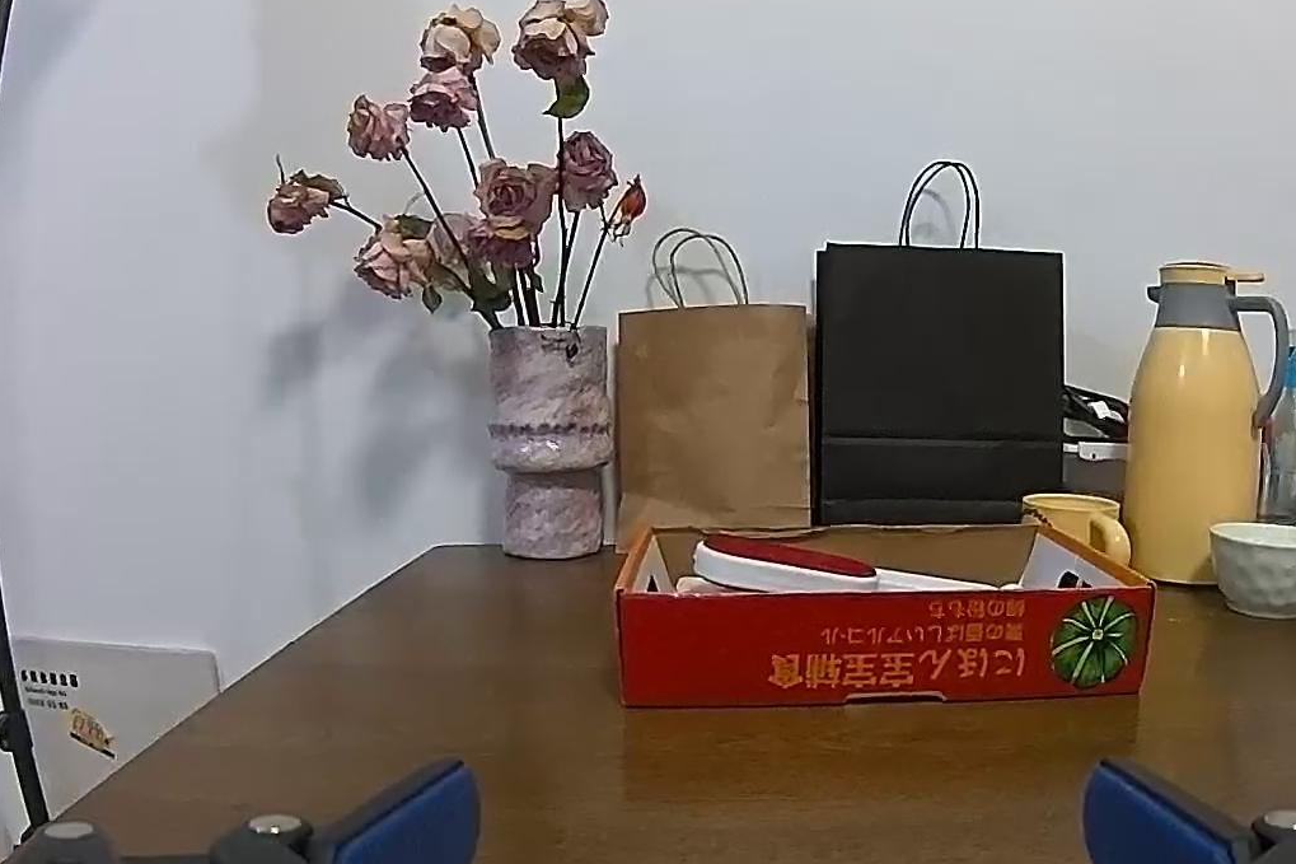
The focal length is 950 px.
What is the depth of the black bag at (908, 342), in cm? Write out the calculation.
Actual size ≈ 25.7 cm
Edge pixels: (816, 341), (1063, 344)
Size in the image = √((1063 − 816)² + (344 − 341)²) = 247 px
Depth = focal length × actual size ÷ size in the image = 950 × 25.7 ÷ 247 = 98.8 cm
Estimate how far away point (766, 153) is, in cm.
101.1
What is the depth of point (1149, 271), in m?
1.046
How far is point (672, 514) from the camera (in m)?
1.006
